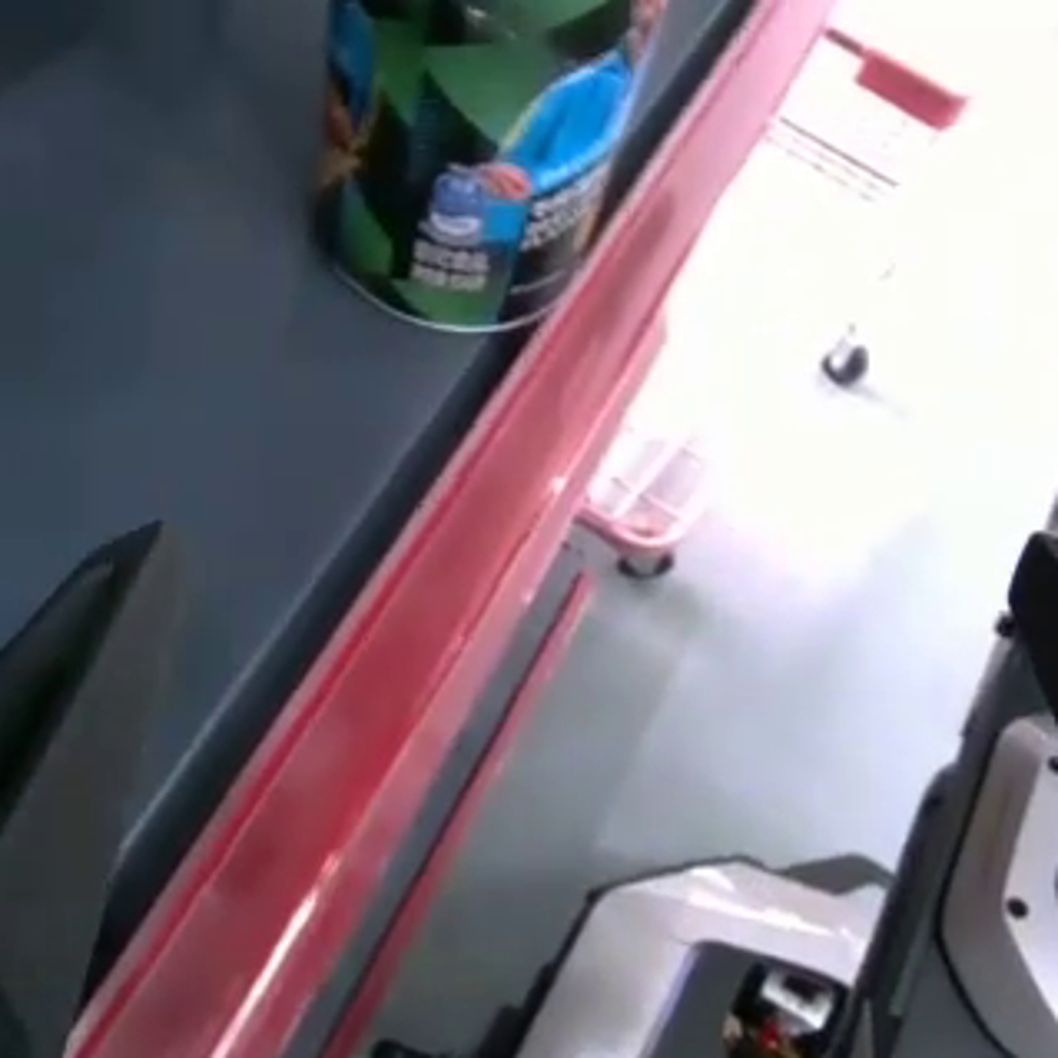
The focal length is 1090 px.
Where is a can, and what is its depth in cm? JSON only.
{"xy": [482, 87], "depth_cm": 21.3}
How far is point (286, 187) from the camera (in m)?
0.272
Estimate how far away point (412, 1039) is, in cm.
106.7
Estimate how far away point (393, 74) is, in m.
0.217
